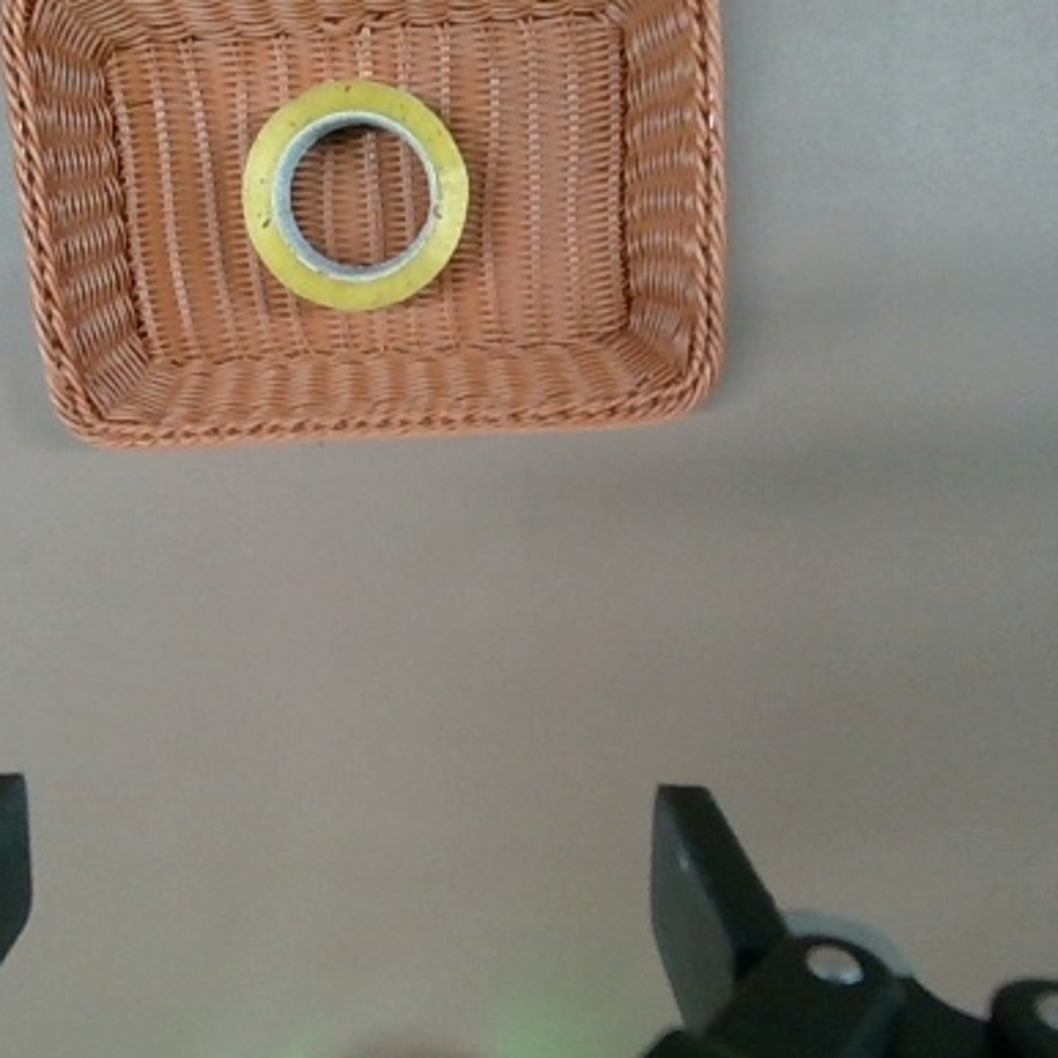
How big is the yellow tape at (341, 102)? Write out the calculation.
Physical span ≈ 11.1 cm
Edges: (356, 80), (356, 308)
Span in pixels = 308 - 80 = 228 px
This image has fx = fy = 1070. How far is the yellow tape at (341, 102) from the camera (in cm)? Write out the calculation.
Depth = focal length × physical span / span in pixels = 1070 × 11.1 / 228 = 52.1 cm
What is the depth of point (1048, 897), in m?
0.672
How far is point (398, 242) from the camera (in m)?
0.585
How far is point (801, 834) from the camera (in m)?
0.664
